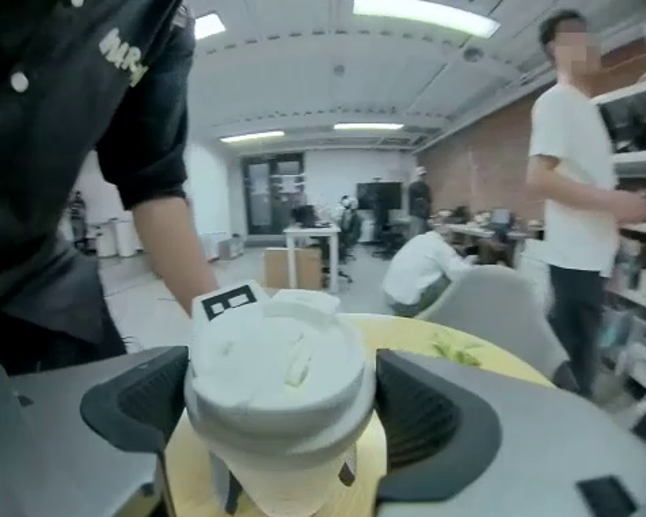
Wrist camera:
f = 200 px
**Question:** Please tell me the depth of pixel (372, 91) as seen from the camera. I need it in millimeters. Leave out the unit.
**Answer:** 2411

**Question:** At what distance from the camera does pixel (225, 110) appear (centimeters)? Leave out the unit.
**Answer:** 273.3

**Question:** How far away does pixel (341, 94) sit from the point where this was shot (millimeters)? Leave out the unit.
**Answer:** 2503

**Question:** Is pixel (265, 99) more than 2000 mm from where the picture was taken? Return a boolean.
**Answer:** True

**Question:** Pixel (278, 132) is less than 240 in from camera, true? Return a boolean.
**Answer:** True

